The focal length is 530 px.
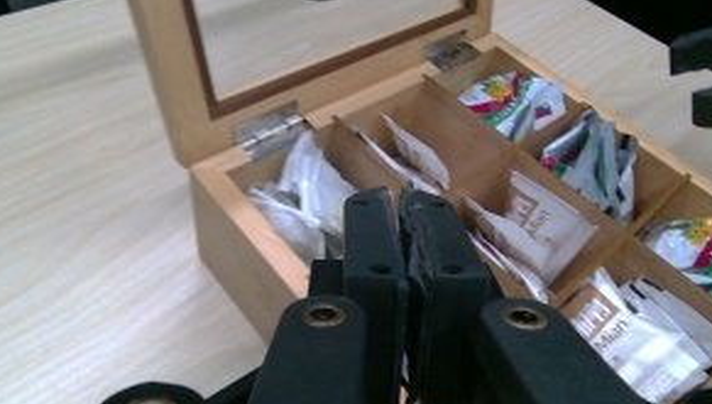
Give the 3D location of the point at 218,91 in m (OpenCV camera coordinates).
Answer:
(-0.064, -0.051, 0.246)

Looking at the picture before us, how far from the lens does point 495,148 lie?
0.292 meters

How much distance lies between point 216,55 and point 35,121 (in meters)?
0.180

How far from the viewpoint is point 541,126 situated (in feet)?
1.052

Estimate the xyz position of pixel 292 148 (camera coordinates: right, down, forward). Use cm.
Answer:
(-3.2, -2.7, 26.3)

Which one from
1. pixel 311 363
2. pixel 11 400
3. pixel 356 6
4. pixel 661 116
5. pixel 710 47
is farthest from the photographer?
pixel 661 116

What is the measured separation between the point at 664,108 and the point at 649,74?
0.162 feet

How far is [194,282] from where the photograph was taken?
28.9cm

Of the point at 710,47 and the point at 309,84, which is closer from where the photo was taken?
the point at 309,84

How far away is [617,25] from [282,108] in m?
0.426

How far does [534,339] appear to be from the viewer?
0.068 m

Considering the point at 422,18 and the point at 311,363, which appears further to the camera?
the point at 422,18

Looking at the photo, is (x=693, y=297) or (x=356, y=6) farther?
(x=356, y=6)

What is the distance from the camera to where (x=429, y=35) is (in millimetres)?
320

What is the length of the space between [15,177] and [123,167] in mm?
61

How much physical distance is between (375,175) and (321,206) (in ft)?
0.135

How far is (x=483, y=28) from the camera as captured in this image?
1.149 ft

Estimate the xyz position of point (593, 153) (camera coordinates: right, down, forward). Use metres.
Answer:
(0.128, -0.026, 0.289)

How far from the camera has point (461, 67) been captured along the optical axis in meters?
0.332

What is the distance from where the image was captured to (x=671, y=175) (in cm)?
29.6

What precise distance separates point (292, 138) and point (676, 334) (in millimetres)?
203

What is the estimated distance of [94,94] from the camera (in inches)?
14.57

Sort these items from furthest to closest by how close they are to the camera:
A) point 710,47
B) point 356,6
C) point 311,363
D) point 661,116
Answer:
point 661,116, point 710,47, point 356,6, point 311,363
